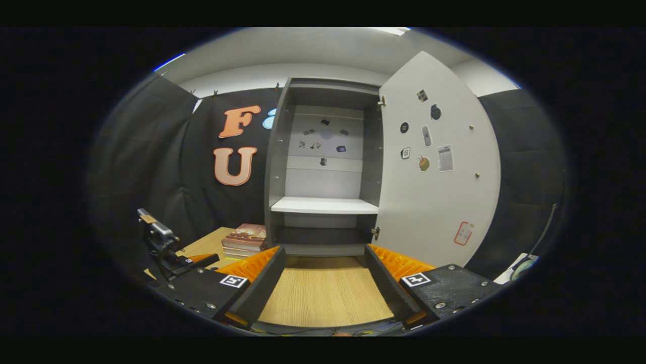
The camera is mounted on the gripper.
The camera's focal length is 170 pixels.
depth at the surface at column 420, row 121 - 31.1 cm
the surface at column 224, row 274 observed depth - 6.9 cm
measured depth of the surface at column 278, row 84 - 98.2 cm
the surface at column 318, row 267 depth value - 65.3 cm
the surface at column 328, row 103/the surface at column 397, row 251 farther from lens - the surface at column 328, row 103
the surface at column 359, row 261 distance from lens - 71.2 cm
line length the surface at column 420, row 121 to the surface at column 359, row 261 - 73.1 cm
